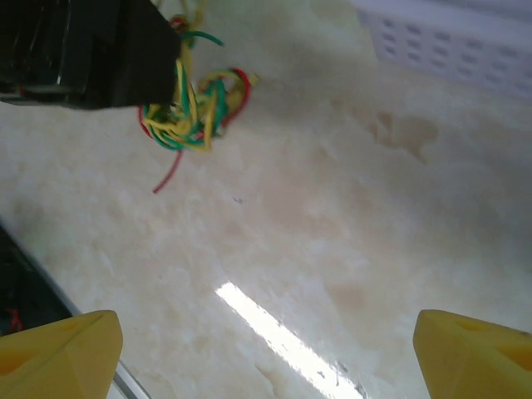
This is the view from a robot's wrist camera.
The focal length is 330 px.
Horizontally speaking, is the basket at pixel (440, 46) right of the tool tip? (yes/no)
yes

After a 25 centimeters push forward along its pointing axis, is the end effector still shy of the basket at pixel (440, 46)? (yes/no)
no

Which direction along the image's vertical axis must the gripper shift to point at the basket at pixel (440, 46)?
up

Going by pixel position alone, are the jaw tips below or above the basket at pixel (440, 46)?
below

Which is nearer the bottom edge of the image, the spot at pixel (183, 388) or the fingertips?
the spot at pixel (183, 388)

